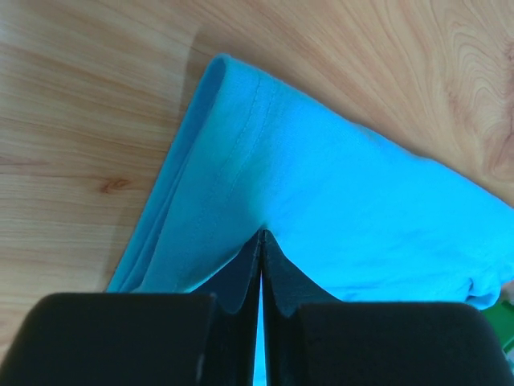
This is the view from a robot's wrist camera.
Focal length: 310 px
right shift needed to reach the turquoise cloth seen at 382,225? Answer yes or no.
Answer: yes
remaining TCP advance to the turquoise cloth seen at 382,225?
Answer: 1.5 inches
